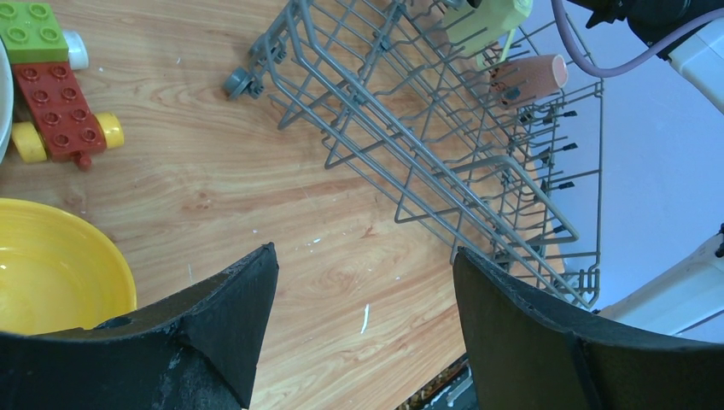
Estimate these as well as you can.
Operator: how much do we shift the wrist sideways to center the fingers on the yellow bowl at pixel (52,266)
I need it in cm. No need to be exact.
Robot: Roughly 18 centimetres left.
